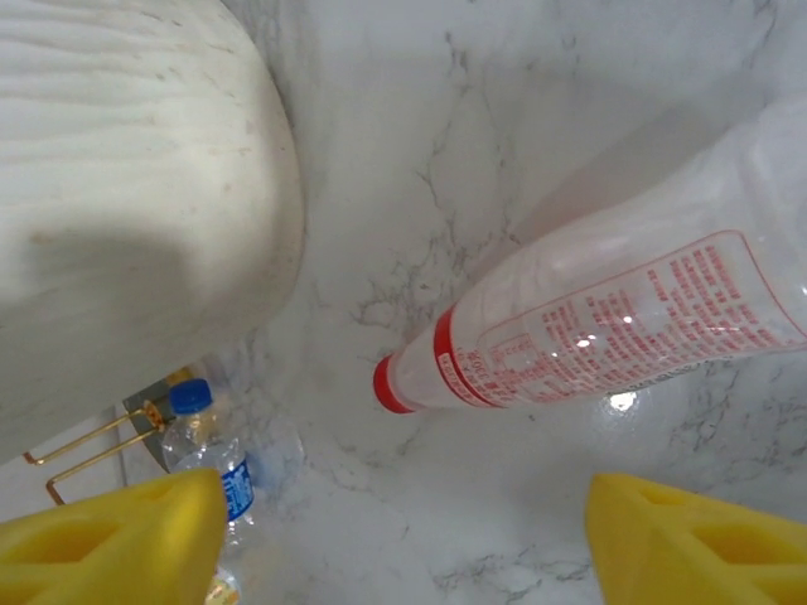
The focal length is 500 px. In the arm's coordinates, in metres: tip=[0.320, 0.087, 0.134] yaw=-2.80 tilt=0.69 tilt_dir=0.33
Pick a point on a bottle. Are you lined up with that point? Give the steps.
Bottle: pixel (671, 280)
Going straight down, the gripper lands at: (555, 361)
Offset right in the picture ~ 0.025 m
Offset up in the picture ~ 0.031 m
Picture right, in the arm's axes = (cos(yaw), sin(yaw)) = (cos(-2.80), sin(-2.80)) = (-0.942, -0.335)
Picture up, in the arm's axes = (-sin(yaw), cos(yaw)) = (0.335, -0.942)
Move = offset right * picture right + offset up * picture up = 0.025 * (-0.942, -0.335) + 0.031 * (0.335, -0.942) = (-0.013, -0.038) m
Target = tip + move = (0.320, 0.087) + (-0.013, -0.038) = (0.307, 0.049) m
Distance to move = sqrt((-0.013)**2 + (-0.038)**2) = 0.040 m
Lined up (within 0.02 m)? 0.040 >= 0.02, so no
